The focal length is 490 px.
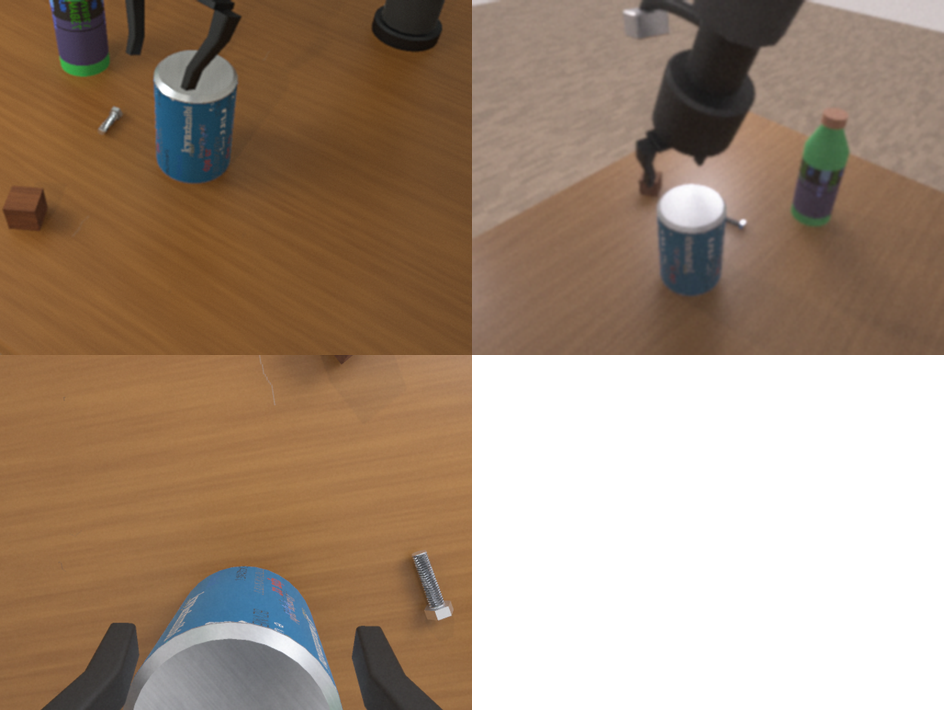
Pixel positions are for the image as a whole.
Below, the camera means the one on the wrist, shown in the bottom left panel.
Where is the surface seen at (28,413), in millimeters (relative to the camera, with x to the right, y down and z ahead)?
(-109, -62, 261)

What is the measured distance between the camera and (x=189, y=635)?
15.8cm

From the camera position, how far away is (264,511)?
25.9 cm

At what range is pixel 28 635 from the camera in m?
0.275

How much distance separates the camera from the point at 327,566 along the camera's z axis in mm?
261

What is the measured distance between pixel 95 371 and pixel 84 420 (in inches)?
1.02

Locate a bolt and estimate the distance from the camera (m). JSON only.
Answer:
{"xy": [432, 589], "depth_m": 0.249}

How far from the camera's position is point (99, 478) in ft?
0.862

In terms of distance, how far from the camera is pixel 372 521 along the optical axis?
257mm

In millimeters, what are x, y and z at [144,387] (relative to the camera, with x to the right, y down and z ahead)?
(-48, -75, 256)

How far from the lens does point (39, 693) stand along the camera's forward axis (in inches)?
10.94

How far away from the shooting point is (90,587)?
0.270m

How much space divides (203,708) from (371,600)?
0.134 meters

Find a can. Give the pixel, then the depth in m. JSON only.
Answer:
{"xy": [237, 650], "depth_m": 0.155}

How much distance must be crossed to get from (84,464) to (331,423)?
5.18 inches

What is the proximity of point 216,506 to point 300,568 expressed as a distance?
56mm
